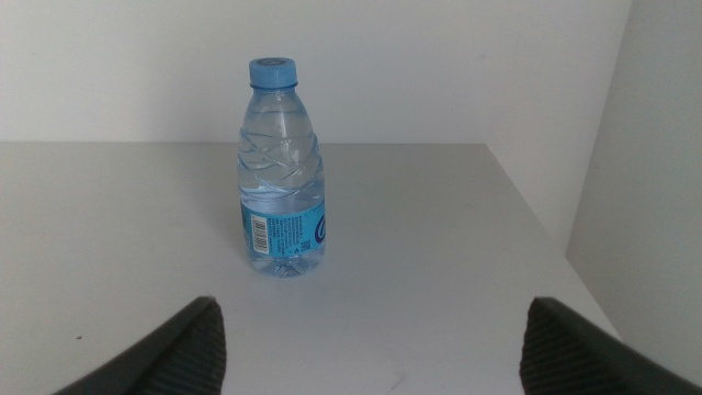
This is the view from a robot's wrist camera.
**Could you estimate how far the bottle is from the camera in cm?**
35.5

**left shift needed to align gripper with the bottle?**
yes

